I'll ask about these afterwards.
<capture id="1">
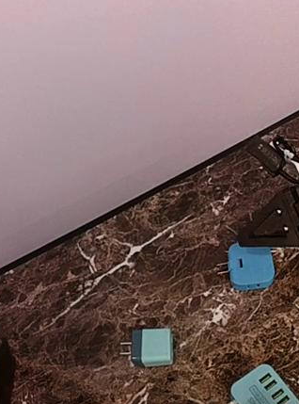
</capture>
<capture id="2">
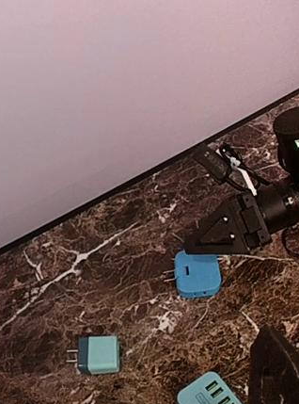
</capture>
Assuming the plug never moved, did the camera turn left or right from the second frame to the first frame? left
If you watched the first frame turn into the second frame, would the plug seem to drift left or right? left
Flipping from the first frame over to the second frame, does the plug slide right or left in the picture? left
